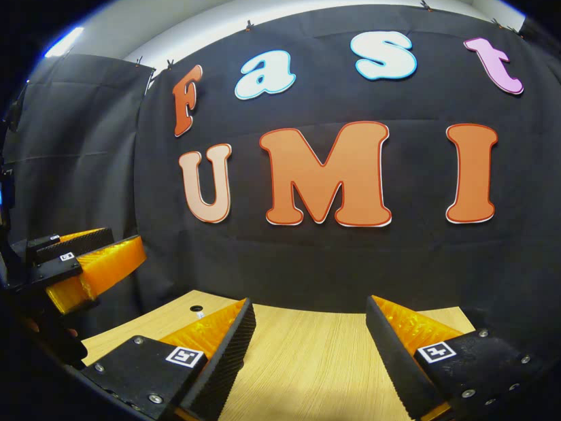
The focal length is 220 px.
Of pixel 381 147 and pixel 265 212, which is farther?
pixel 265 212

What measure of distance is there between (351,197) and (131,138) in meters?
1.060

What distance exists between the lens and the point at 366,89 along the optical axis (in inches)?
17.64

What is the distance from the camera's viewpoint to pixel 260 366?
42.1cm

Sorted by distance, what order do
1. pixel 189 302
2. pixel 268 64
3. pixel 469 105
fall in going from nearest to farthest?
pixel 469 105 < pixel 268 64 < pixel 189 302

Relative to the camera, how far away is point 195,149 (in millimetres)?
704

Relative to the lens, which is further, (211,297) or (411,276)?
(211,297)

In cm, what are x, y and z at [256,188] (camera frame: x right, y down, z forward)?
(-7.1, -7.3, 62.3)

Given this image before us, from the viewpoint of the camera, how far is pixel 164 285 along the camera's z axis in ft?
2.905

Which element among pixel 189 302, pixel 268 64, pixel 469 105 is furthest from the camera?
pixel 189 302

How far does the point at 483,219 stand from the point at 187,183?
3.076 feet

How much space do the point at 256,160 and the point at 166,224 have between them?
50.7 centimetres

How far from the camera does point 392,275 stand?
49.7 centimetres

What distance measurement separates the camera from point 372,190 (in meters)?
0.486

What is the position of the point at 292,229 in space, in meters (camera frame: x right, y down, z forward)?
(0.031, 0.059, 0.593)

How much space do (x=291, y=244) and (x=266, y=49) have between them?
0.739 meters

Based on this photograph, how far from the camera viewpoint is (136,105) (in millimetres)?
851

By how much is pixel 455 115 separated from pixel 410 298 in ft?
1.876

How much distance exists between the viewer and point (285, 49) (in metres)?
0.520

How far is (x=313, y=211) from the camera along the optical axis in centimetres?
55.6

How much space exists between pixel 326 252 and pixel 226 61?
0.839m

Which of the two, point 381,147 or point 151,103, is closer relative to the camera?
point 381,147

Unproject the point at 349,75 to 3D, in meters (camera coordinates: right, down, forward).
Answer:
(0.174, -0.414, 0.457)
